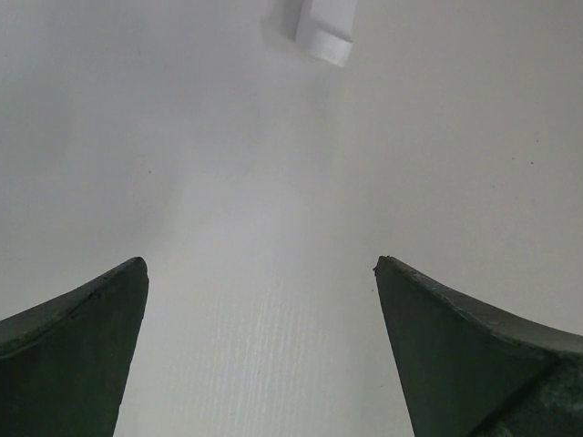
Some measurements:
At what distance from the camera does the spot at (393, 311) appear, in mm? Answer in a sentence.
The camera is separated from the spot at (393, 311) by 135 mm.

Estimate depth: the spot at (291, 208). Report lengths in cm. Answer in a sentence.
The distance between the lens and the spot at (291, 208) is 23.3 cm.

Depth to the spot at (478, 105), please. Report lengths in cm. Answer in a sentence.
The spot at (478, 105) lies at roughly 30.0 cm from the camera.

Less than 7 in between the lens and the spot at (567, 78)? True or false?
False

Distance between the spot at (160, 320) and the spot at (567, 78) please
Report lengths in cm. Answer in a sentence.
A straight line from the spot at (160, 320) to the spot at (567, 78) would be 37.1 cm long.

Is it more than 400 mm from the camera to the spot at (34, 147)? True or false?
False

